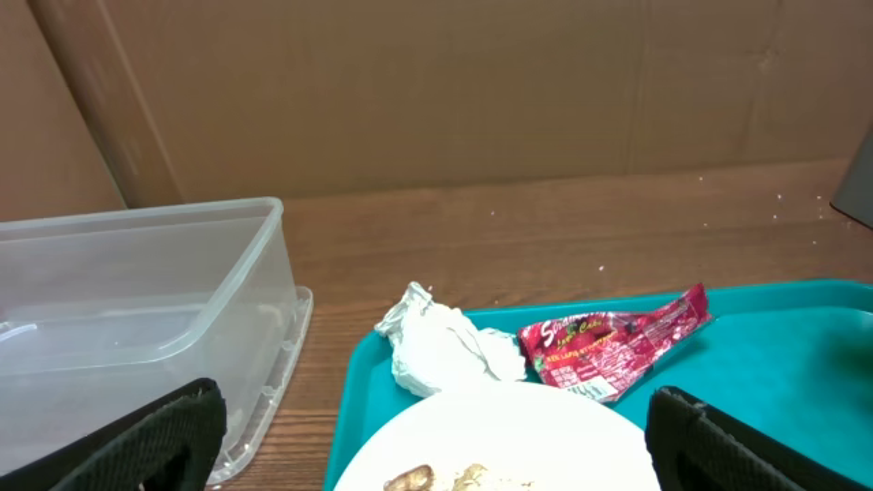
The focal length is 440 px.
how far do I still have to push forward to be even with the teal tray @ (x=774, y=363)
(Unit: centimeters) No need to be exact.
=> 16 centimeters
Across and up/down, how far is the white plate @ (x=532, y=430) from where the TCP is pointing, in centimeters? No need to be exact.
=> Right: 6 centimeters, down: 14 centimeters
What's the fingertip-to-target distance if the target is the red wrapper, in centimeters? No need to be exact.
=> 24 centimeters
